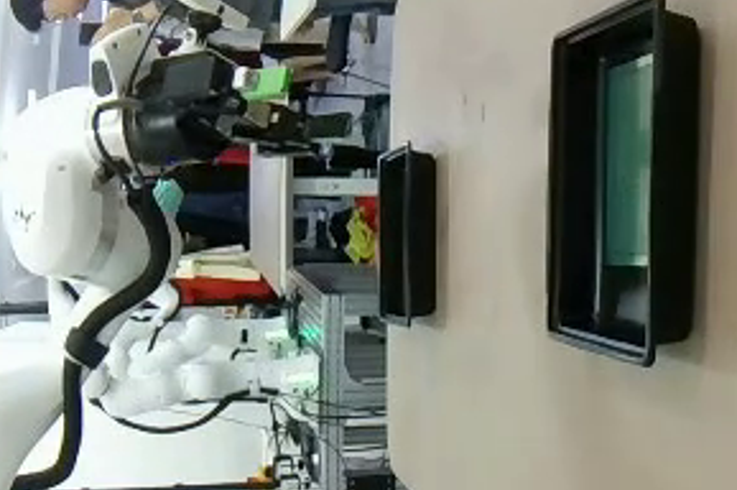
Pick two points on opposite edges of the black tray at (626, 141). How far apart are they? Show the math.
Real size ≈ 19.2 cm
Edges: (619, 355), (627, 0)
Size in pixels = √((627 - 619)² + (355 - 0)²) = 355 px
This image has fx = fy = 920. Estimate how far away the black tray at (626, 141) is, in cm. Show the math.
Depth = focal length × real size / size in pixels = 920 × 19.2 / 355 = 49.8 cm
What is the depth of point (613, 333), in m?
0.525
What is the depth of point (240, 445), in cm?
331.2
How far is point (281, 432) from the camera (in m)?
2.989
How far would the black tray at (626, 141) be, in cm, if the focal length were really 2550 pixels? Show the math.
Depth = focal length × real size / size in pixels = 2550 × 19.2 / 355 = 137.9 cm
